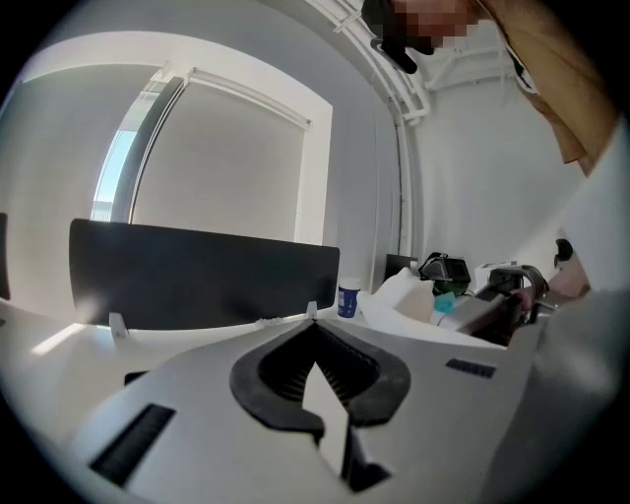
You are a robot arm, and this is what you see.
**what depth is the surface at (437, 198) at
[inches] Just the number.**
55.6

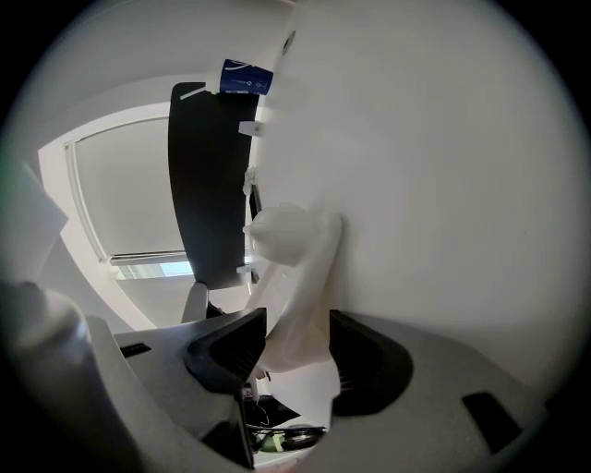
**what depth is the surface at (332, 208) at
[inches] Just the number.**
4.2

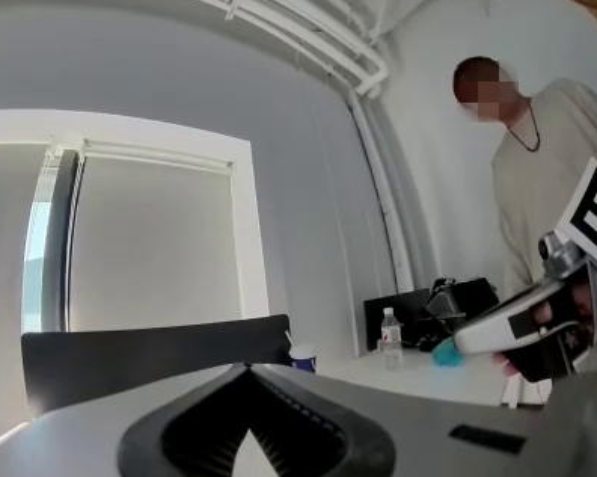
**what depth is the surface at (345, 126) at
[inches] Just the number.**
69.9

